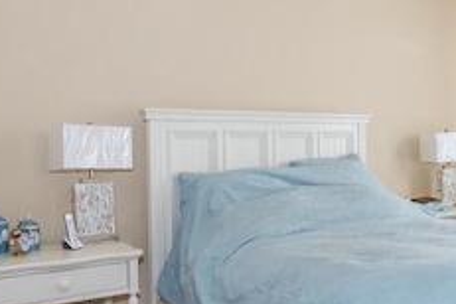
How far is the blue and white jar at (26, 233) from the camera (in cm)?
265.2
